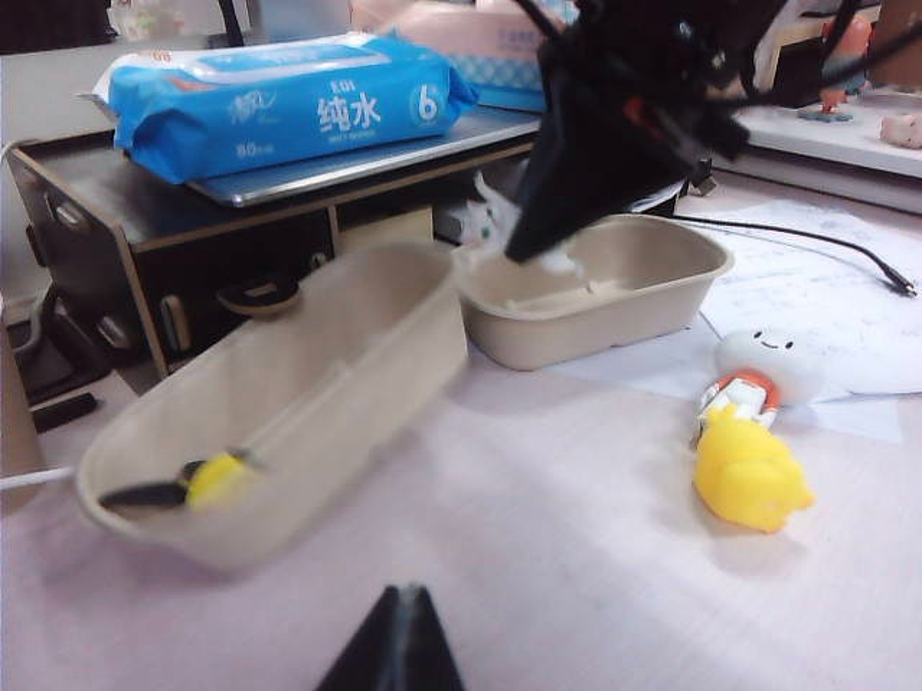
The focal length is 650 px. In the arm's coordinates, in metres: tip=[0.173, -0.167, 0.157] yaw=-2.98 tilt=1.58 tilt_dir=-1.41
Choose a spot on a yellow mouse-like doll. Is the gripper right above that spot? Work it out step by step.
Yellow mouse-like doll: at (751, 481)
Spot straight below the gripper: below the image
Offset right in the image ≈ 0.119 m
Offset up in the image ≈ 0.146 m
Image right, in the arm's axes = (cos(yaw), sin(yaw)) = (cos(-2.98), sin(-2.98)) = (-0.987, -0.161)
Image up, in the arm's axes = (-sin(yaw), cos(yaw)) = (0.161, -0.987)
Move = offset right · image right + offset up · image up = 0.119 · (-0.987, -0.161) + 0.146 · (0.161, -0.987) = (-0.094, -0.163) m
Target = tip + move = (0.173, -0.167) + (-0.094, -0.163) = (0.079, -0.330) m
Distance to move = √((-0.094)² + (-0.163)²) = 0.188 m
Lined up (within 0.02 m)? 0.188 ≥ 0.02, so no
